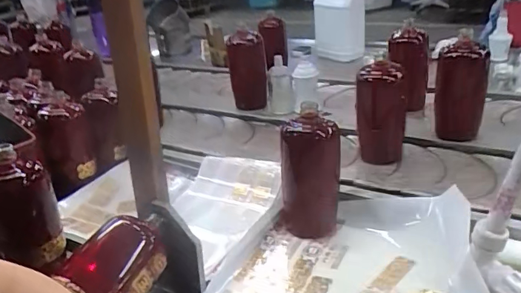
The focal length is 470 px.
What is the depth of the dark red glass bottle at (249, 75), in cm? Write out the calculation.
Edges: (243, 29), (252, 110)
True size ~ 18.4 cm
Apparent size = sqrt((252 - 243)**2 + (110 - 29)**2) = 81 px
Depth = focal length * true size / apparent size = 470 * 18.4 / 81 = 106.8 cm
